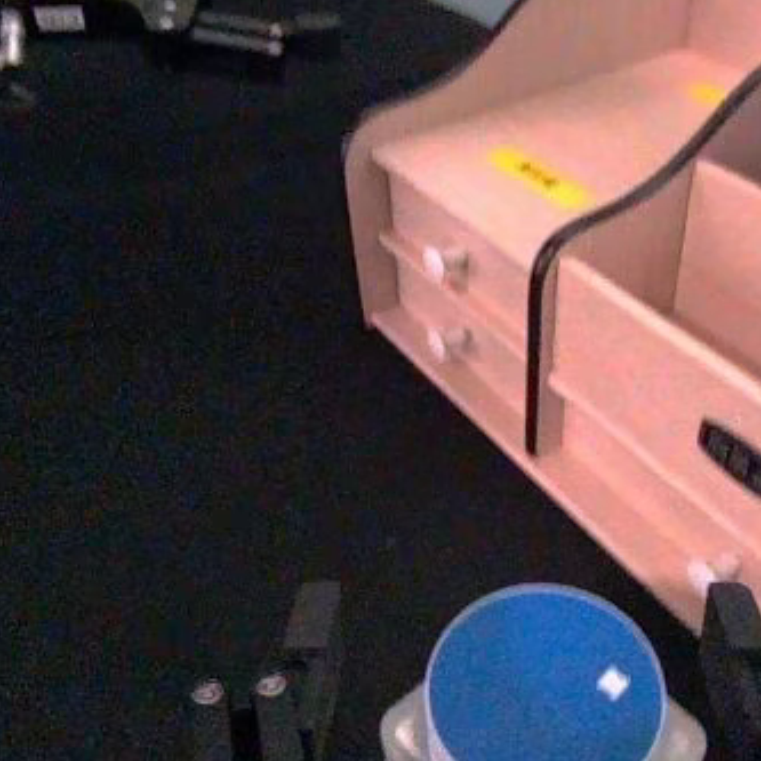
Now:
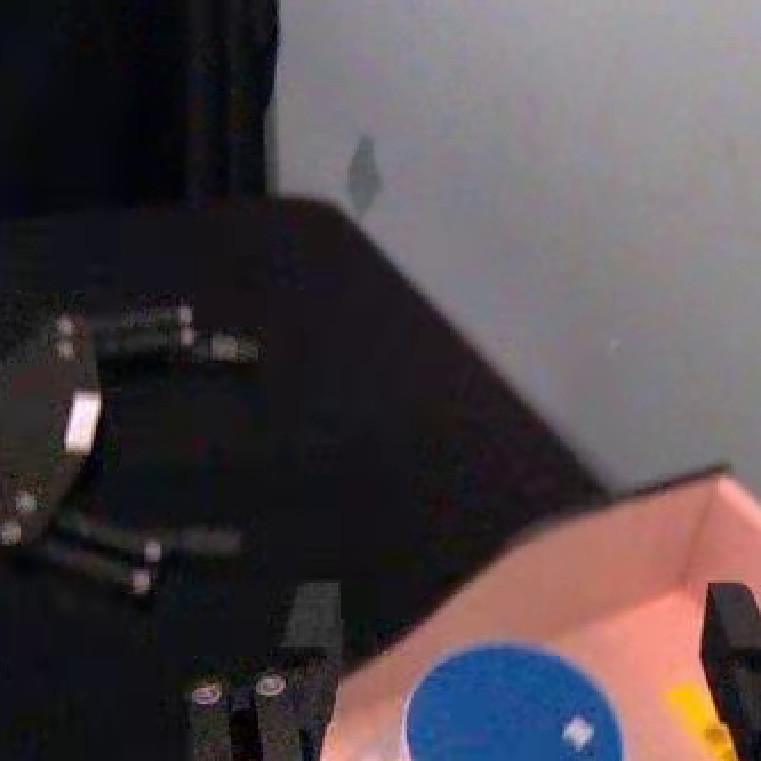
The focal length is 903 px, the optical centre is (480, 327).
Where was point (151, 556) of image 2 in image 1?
[277, 34]
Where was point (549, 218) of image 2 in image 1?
out of view
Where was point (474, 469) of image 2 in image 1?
hidden
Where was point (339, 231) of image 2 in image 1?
out of view
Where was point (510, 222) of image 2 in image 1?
out of view
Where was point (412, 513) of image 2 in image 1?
hidden
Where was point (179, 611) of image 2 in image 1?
[279, 190]
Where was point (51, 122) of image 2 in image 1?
out of view
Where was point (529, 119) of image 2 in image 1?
out of view
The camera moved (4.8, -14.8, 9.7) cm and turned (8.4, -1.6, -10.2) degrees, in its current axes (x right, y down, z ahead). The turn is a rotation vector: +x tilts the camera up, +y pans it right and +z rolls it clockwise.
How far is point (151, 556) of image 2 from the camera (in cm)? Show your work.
In image 1: (277, 34)
Lens distortion: small
Corrected for the turn = (277, 34) rotated by (-8.4, 1.6, 10.2) degrees = (352, 148)
Parallax in y = 148 - 556 = -408 px
Pixels from centre = 148 - 327 = -179 px
Depth = (focal length * move down - pixels from centre * move ahead) / parallax = (903 * (-14.8) - (-179) * 9.7) / (-408) = (-13364.4 - (-1736.3)) / (-408) = -11628.1 / (-408) = 28.5 cm
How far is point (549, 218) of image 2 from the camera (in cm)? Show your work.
In image 1: out of view, so can't triangulate
Depth ≈ 53.3 cm
